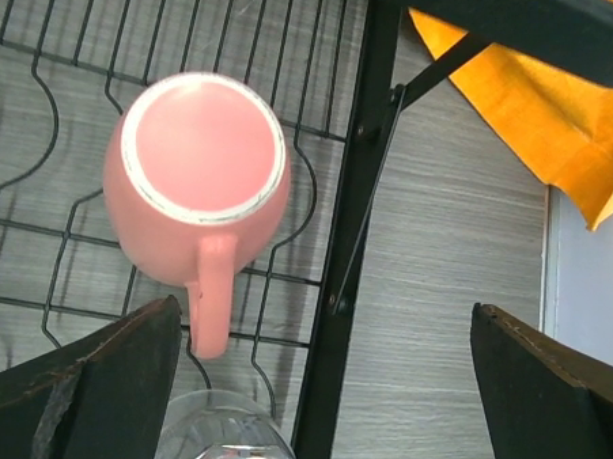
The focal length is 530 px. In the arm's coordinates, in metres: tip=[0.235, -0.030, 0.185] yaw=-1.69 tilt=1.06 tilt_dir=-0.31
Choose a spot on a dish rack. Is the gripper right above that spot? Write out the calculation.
Dish rack: at (37, 27)
Spot straight below the gripper: (234, 322)
Offset right in the picture: about -0.113 m
Offset up in the picture: about 0.156 m
Picture right, in the arm's axes = (cos(yaw), sin(yaw)) = (cos(-1.69), sin(-1.69)) = (-0.119, -0.993)
Picture up, in the arm's axes = (-sin(yaw), cos(yaw)) = (0.993, -0.119)
Move = offset right * picture right + offset up * picture up = -0.113 * (-0.119, -0.993) + 0.156 * (0.993, -0.119) = (0.168, 0.094) m
Goal = tip + move = (0.235, -0.030) + (0.168, 0.094) = (0.403, 0.064) m
Length of the move = sqrt(0.168^2 + 0.094^2) = 0.193 m
Lined up (within 0.02 m)? 0.193 >= 0.02, so no
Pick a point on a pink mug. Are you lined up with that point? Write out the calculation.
Pink mug: at (197, 162)
Spot straight below the gripper: (234, 322)
Offset right in the picture: about -0.033 m
Offset up in the picture: about 0.054 m
Picture right, in the arm's axes = (cos(yaw), sin(yaw)) = (cos(-1.69), sin(-1.69)) = (-0.119, -0.993)
Picture up, in the arm's axes = (-sin(yaw), cos(yaw)) = (0.993, -0.119)
Move = offset right * picture right + offset up * picture up = -0.033 * (-0.119, -0.993) + 0.054 * (0.993, -0.119) = (0.058, 0.026) m
Goal = tip + move = (0.235, -0.030) + (0.058, 0.026) = (0.293, -0.004) m
Length of the move = sqrt(0.058^2 + 0.026^2) = 0.064 m
Lined up (within 0.02 m)? 0.064 >= 0.02, so no
